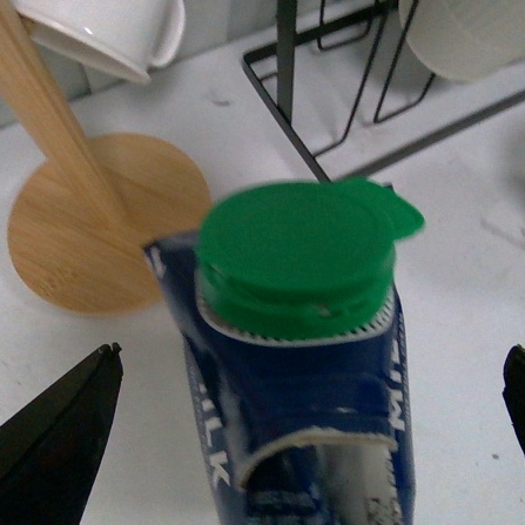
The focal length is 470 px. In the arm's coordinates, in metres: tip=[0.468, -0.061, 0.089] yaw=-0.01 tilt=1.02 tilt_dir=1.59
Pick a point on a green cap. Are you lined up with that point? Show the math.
Green cap: pixel (297, 255)
Going straight down, the gripper lands at: (301, 349)
Error right in the picture ≈ -0.002 m
Error up in the picture ≈ 0.002 m
Picture right, in the arm's axes = (cos(yaw), sin(yaw)) = (cos(-0.01), sin(-0.01)) = (1.000, -0.010)
Picture up, in the arm's axes = (-sin(yaw), cos(yaw)) = (0.010, 1.000)
Move = error right · picture right + error up · picture up = -0.002 · (1.000, -0.010) + 0.002 · (0.010, 1.000) = (-0.002, 0.002) m
Goal = tip + move = (0.468, -0.061) + (-0.002, 0.002) = (0.466, -0.059) m
Length of the move = √((-0.002)² + 0.002²) = 0.003 m
Lined up (within 0.02 m)? 0.003 < 0.02, so yes
